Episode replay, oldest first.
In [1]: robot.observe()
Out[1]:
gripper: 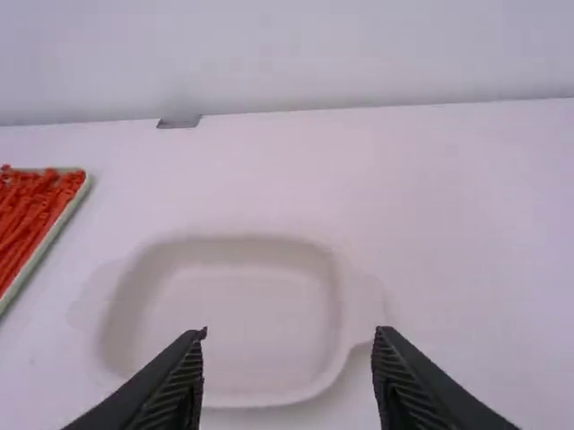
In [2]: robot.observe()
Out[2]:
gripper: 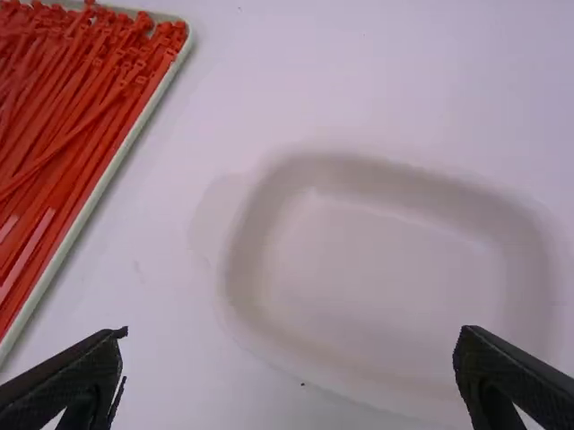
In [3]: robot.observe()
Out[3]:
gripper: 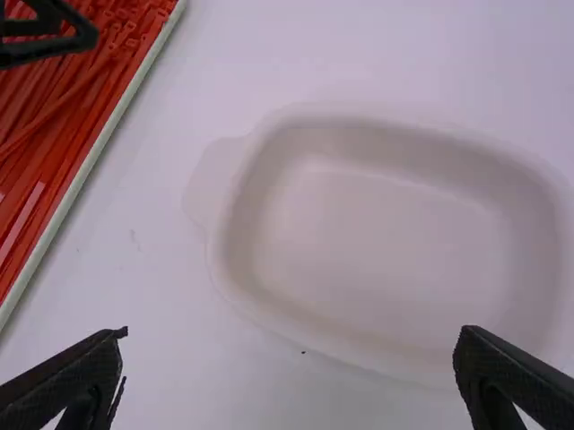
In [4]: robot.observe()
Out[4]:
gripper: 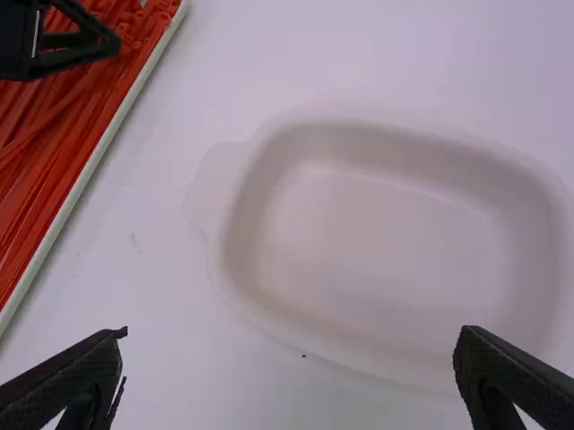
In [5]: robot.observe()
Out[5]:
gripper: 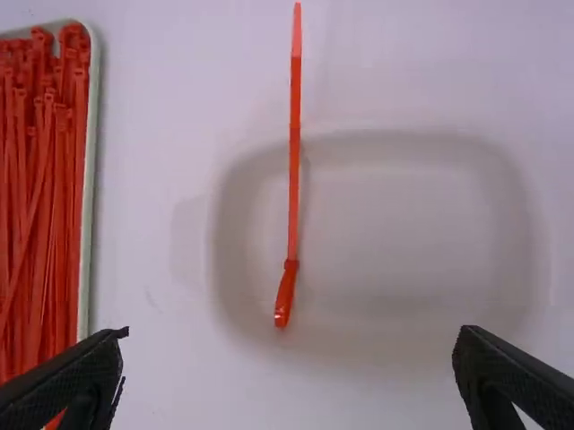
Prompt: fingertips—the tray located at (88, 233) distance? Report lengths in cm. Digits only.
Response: 25.4

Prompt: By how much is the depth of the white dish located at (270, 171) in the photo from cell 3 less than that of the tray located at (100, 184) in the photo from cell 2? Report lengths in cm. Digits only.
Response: 3.6

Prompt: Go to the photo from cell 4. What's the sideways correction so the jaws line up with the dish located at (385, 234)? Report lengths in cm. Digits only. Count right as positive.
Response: +6.3

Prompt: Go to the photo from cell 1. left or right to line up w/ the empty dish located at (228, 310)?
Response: left

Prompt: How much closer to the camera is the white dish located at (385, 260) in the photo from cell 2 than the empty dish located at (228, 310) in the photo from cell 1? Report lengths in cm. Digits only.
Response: 6.5

